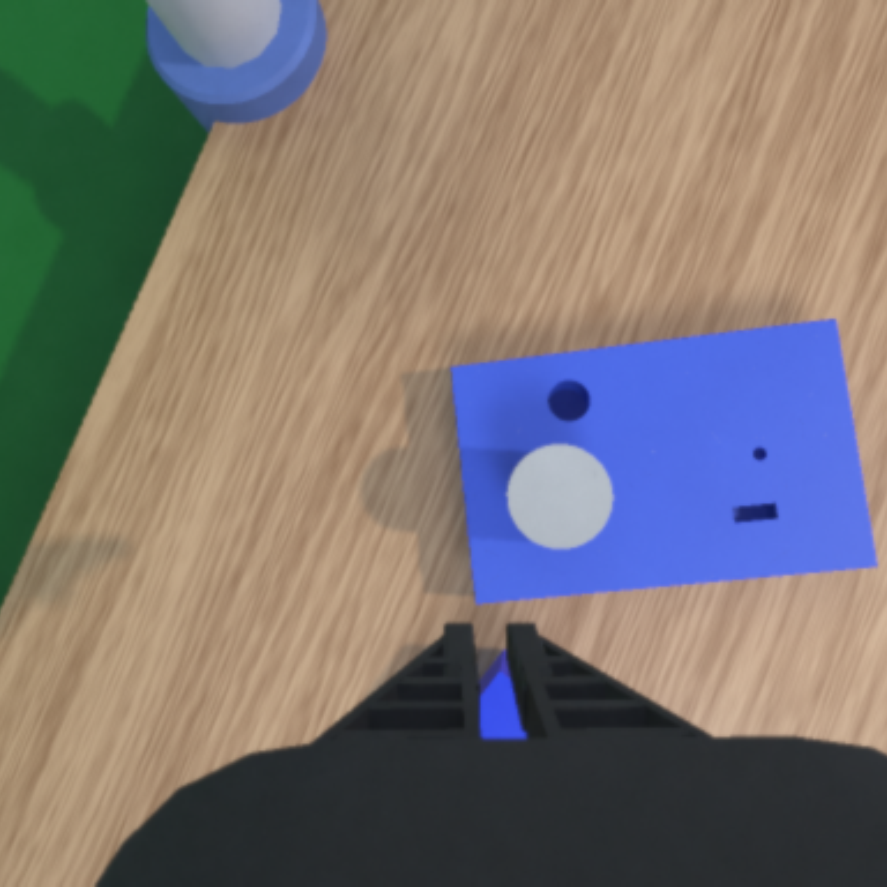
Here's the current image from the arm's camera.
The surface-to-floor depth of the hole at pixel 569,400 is 0.9 in.
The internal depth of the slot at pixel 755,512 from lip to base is 0.5 in.
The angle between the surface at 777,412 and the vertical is 90°.
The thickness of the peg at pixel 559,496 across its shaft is 1.5 in.
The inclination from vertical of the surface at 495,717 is 90°.
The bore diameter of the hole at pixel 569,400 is 0.7 in.
